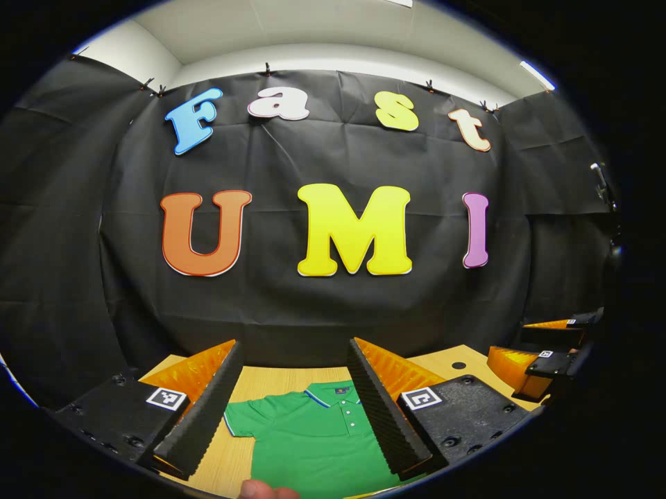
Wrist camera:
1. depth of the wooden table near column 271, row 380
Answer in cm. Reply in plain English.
50.0cm, roughly.
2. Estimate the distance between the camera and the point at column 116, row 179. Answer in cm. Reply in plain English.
The camera is 45.7cm from the point at column 116, row 179.
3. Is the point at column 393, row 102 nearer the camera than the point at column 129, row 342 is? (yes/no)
no
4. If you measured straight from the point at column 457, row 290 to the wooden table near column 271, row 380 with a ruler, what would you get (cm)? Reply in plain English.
Roughly 65.2cm.
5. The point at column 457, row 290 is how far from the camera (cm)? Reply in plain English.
Roughly 64.8cm.
